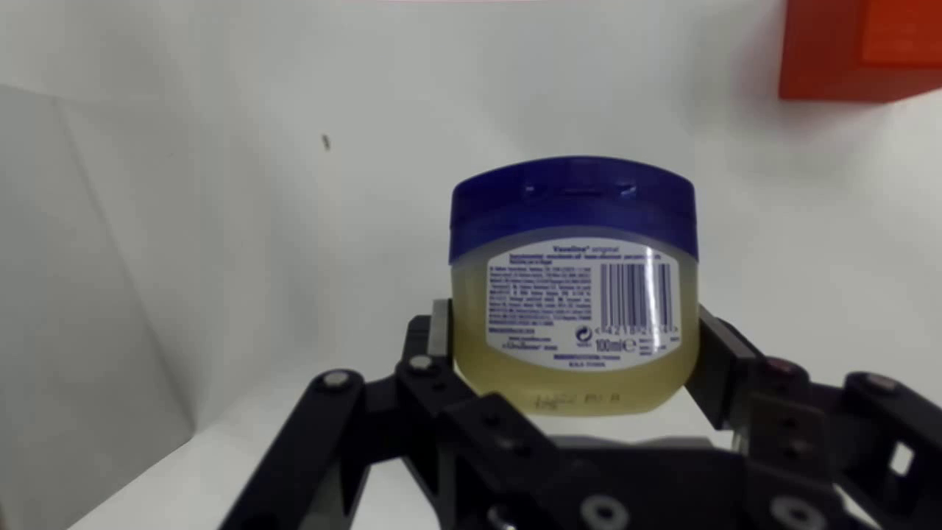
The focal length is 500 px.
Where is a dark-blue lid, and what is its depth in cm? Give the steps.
Position in the image: (574, 202)
Opposite edges: (450, 211), (694, 206)
Size in pixels = √((694 - 450)² + (211 - 206)²) = 244 px
Physical size ≈ 6.9 cm
Depth = focal length × physical size / size in pixels = 500 × 6.9 / 244 = 14.1 cm
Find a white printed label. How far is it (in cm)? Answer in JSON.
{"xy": [541, 302], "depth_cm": 13.1}
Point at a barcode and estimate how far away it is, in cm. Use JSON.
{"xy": [636, 294], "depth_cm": 13.0}
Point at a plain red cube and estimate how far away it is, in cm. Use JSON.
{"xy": [868, 51], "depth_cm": 16.8}
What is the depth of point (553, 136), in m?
0.23
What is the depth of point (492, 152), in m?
0.23
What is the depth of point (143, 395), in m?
0.23
